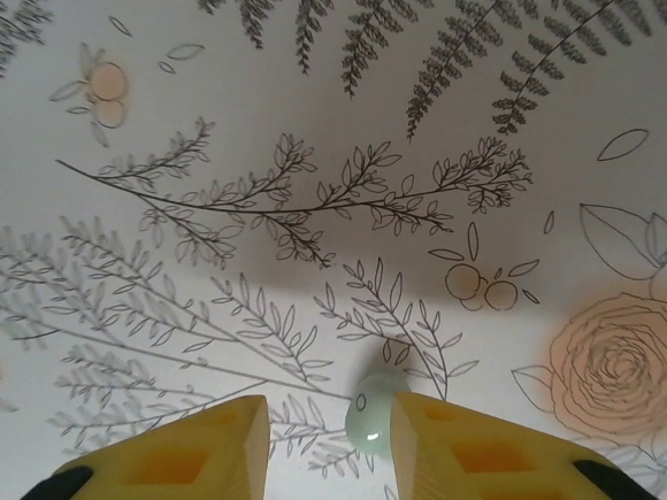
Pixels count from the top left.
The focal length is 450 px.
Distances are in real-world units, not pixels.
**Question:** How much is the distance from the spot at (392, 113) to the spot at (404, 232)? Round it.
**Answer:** Roughly 3 centimeters.

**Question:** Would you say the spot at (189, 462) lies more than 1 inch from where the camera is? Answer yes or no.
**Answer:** Yes

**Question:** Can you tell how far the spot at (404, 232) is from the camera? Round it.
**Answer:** That's 12 centimeters.

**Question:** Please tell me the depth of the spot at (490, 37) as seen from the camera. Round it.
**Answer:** 11 centimeters or so.

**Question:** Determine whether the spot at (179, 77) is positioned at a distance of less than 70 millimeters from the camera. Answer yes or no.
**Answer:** No

